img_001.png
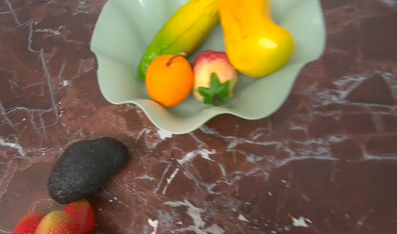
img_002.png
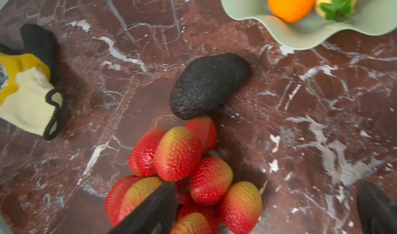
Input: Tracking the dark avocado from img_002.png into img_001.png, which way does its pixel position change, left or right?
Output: left
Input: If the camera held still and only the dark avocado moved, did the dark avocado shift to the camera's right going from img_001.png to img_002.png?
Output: yes
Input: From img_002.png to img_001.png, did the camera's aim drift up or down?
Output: up
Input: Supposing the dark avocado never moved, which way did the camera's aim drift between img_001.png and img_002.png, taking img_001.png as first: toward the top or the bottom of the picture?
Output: the bottom
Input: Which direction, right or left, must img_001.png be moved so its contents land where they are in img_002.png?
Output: right
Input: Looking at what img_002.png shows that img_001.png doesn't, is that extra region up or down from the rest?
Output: down
